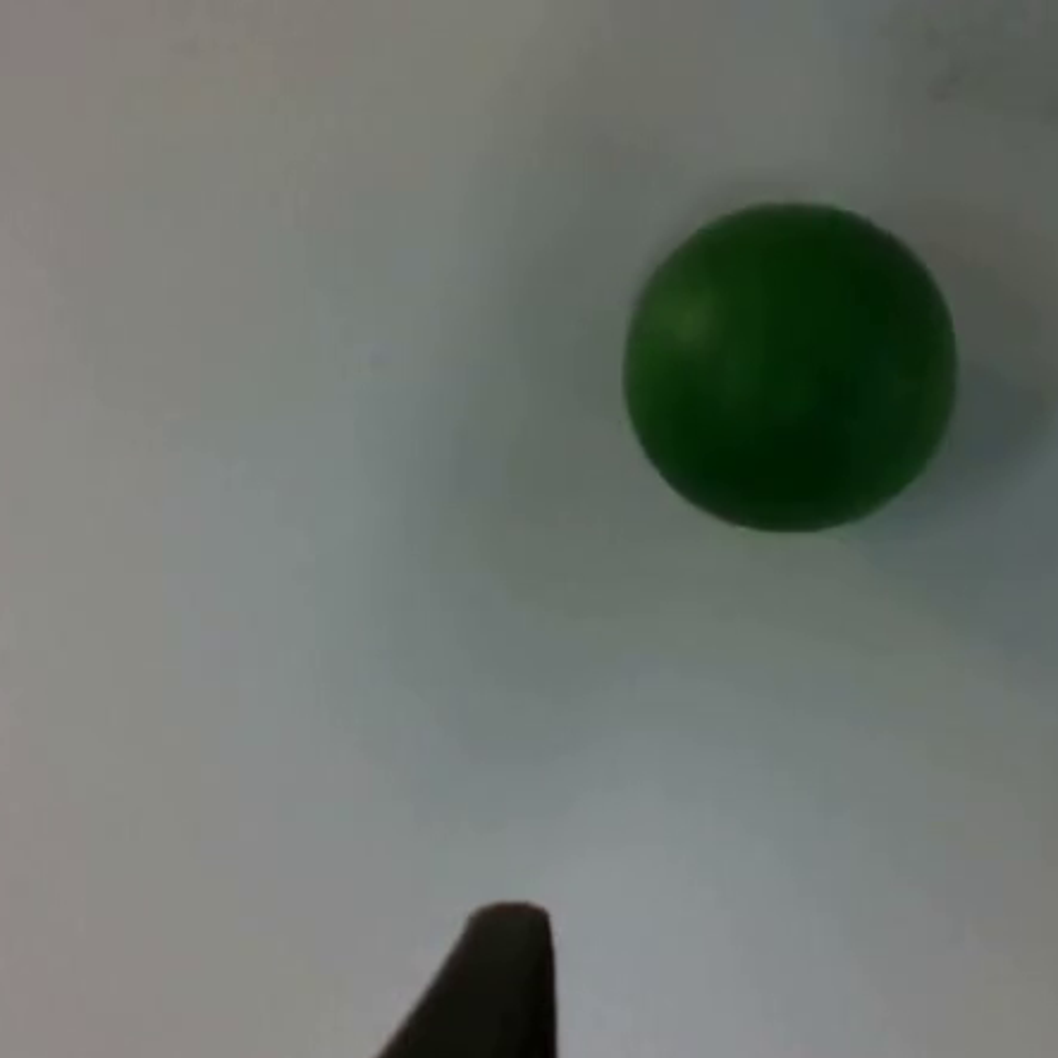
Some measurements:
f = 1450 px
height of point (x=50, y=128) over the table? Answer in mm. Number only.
0

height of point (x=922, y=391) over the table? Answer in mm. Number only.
33

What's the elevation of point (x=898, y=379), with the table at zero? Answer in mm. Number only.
36

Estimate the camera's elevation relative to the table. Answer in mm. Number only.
227

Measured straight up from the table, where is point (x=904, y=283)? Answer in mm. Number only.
36

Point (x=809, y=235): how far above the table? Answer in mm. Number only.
35

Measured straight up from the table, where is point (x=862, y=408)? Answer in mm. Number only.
38

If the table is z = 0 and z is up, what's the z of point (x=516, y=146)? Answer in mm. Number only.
0

